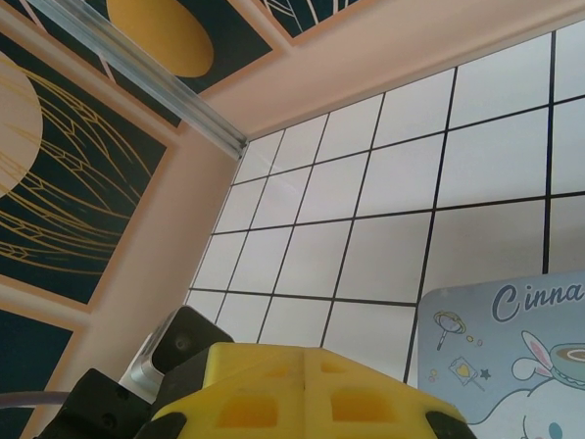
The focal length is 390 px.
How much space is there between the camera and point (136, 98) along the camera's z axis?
68.8cm

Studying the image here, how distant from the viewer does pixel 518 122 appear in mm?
369

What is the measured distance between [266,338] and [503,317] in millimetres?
295

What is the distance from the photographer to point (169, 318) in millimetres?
208

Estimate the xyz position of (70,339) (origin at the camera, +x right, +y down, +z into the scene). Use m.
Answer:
(-0.336, 0.181, 0.579)

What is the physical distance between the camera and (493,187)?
1.164ft

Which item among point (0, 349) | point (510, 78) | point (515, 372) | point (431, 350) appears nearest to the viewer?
point (515, 372)

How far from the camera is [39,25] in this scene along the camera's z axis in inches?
23.29

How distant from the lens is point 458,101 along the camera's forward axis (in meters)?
0.436

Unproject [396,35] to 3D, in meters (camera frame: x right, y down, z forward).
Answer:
(0.134, -0.236, 0.499)

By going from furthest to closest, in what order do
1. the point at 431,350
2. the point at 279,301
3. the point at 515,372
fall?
the point at 279,301 → the point at 431,350 → the point at 515,372

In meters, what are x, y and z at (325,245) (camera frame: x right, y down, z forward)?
(0.040, 0.031, 0.468)

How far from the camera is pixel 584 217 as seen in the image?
29.1cm

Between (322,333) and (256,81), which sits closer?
(322,333)

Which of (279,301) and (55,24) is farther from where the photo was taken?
(55,24)

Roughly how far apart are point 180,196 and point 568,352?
650mm

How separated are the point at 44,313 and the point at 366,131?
0.529 metres

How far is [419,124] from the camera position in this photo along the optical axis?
45.8cm

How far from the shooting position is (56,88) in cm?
60.1

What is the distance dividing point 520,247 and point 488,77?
0.694 feet

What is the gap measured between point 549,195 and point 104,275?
0.611 metres

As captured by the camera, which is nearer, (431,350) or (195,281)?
(431,350)

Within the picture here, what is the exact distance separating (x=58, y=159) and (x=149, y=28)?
0.249 m
